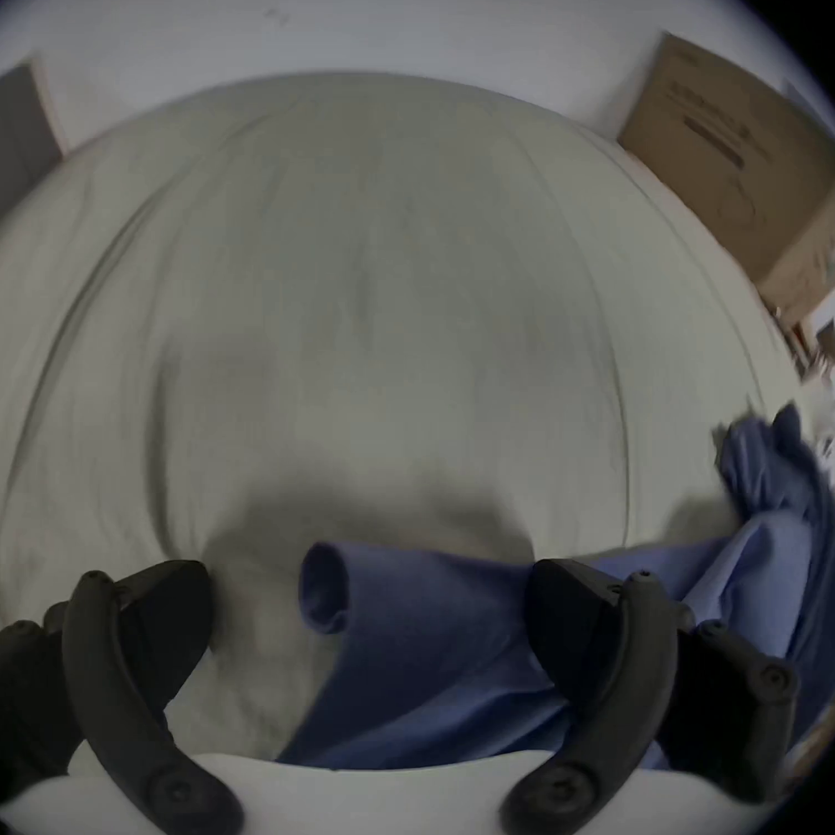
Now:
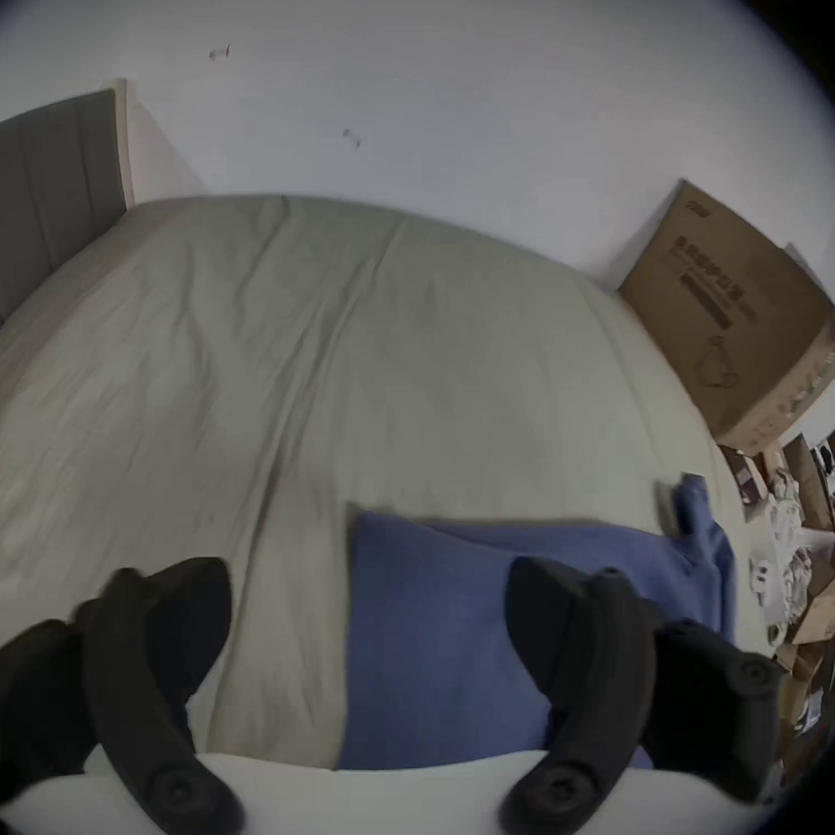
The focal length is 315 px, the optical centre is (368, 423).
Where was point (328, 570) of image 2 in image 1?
[117, 305]
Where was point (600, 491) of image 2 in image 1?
[623, 232]
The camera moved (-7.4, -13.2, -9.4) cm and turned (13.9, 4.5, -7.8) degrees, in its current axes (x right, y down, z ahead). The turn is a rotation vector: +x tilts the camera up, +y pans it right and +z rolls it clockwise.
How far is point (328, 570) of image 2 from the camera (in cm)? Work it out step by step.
In image 1: (117, 305)
Lens distortion: too large to triangulate
Depth by eye ≈ 18.9 cm
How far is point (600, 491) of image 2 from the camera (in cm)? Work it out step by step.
In image 1: (623, 232)
Lens distortion: too large to triangulate
Depth by eye ≈ 26.1 cm
